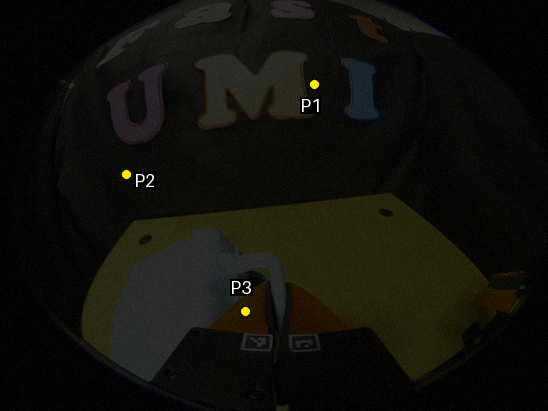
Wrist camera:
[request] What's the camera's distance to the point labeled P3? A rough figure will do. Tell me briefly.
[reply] 4 inches, roughly.
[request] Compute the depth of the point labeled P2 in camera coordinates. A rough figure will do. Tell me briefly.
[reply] Roughly 20 inches from the viewpoint.
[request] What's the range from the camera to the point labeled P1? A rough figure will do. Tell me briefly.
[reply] Close to 17 inches.
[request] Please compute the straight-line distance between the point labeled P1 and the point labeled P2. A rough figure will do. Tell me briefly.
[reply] Around 29 inches.
